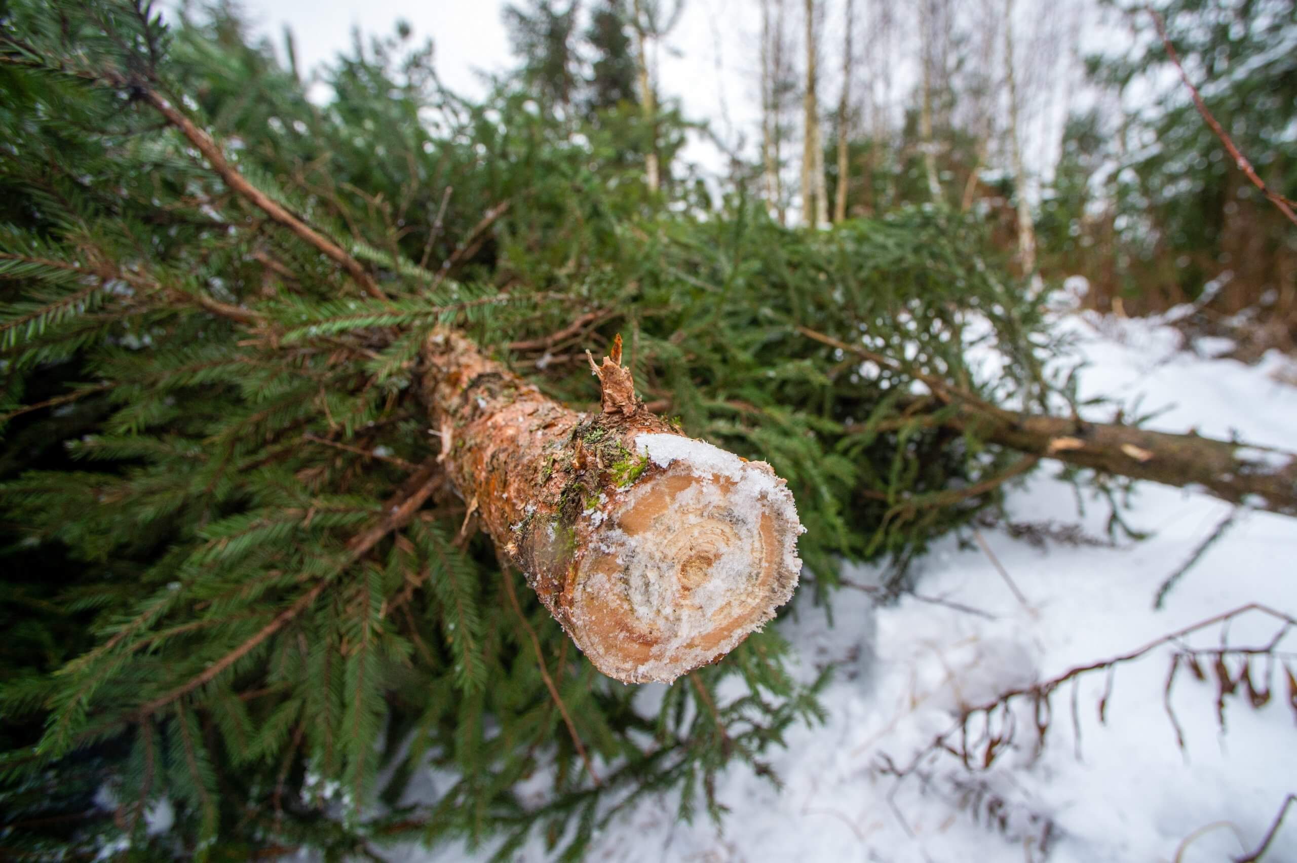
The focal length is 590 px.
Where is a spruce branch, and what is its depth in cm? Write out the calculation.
Position in the image: (305, 601)
Endpoints: (142, 715), (440, 474)
Size in pixels = sqrt((440 - 142)**2 + (715 - 474)**2) = 383 px
Real size ~ 37.8 cm
Depth = focal length * real size / size in pixels = 590 * 37.8 / 383 = 58.2 cm
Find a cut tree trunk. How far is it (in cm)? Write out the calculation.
Position in the image: (614, 515)
Endpoints: (424, 372), (762, 623)
Size in pixels = sqrt((762 - 424)**2 + (623 - 372)**2) = 421 px
Real size ~ 23.1 cm
Depth = focal length * real size / size in pixels = 590 * 23.1 / 421 = 32.4 cm
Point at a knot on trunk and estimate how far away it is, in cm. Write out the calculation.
Position in the image: (615, 381)
Endpoints: (612, 340), (625, 415)
Size in pixels = sqrt((625 - 612)**2 + (415 - 340)**2) = 76 px
Real size ~ 4.4 cm
Depth = focal length * real size / size in pixels = 590 * 4.4 / 76 = 34.2 cm
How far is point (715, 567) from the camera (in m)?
0.322
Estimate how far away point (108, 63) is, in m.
0.452
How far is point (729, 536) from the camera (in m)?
0.323
